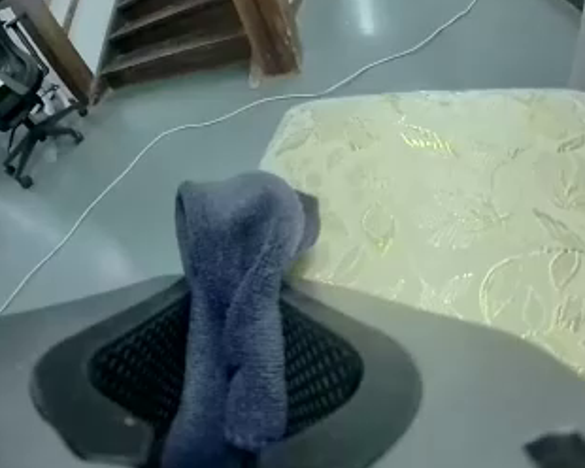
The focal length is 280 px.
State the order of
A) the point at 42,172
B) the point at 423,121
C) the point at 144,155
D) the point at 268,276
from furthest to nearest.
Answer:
the point at 42,172, the point at 144,155, the point at 423,121, the point at 268,276

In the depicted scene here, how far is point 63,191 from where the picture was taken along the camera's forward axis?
3.332 feet

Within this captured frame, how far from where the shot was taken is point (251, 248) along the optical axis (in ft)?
0.315

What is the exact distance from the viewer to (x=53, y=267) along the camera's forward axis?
0.803 meters

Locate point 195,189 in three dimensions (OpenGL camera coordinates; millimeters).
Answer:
(-36, 15, -102)

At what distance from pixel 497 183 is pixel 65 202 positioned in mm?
1328

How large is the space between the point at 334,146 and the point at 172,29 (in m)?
1.649

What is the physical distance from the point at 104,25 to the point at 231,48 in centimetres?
115.1

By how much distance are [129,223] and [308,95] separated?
73.3 centimetres

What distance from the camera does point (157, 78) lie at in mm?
1325

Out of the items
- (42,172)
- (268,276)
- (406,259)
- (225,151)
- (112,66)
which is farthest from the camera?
(112,66)

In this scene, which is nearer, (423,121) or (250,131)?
(423,121)

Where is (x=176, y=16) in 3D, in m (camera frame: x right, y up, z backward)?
(-0.603, 1.152, -1.143)

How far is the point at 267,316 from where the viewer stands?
3.83 inches

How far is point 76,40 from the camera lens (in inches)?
46.47

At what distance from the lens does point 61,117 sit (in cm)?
126.9

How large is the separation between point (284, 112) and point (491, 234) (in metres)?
0.872

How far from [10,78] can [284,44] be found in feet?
4.197

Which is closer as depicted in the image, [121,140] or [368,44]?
[368,44]

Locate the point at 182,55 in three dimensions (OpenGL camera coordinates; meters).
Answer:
(-0.543, 0.880, -1.166)

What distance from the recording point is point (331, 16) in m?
1.171

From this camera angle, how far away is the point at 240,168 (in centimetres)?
81.3
